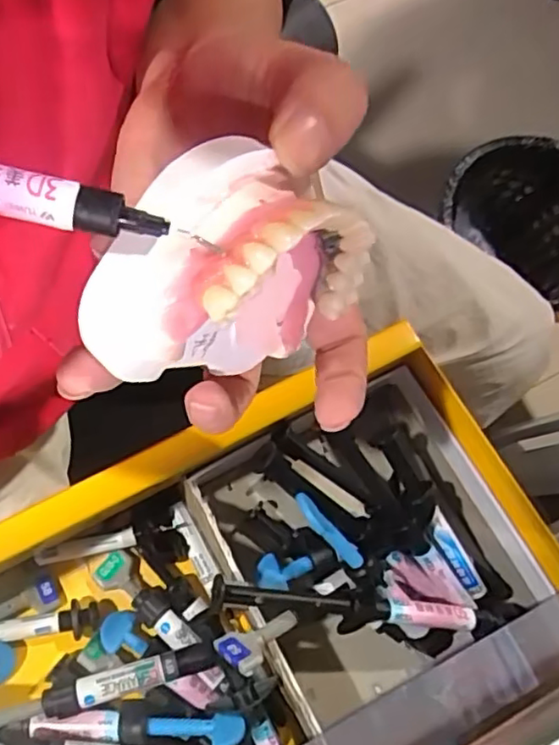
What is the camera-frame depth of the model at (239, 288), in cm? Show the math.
Opposite edges: (273, 150), (107, 370)
Physical size parallel to the image plane: about 7.6 cm
Size in pixels = sqrt((273 - 107)^2 + (370 - 150)^2) = 276 px
Focal length: about 620 px
Depth = focal length * physical size / size in pixels = 620 * 7.6 / 276 = 17.1 cm
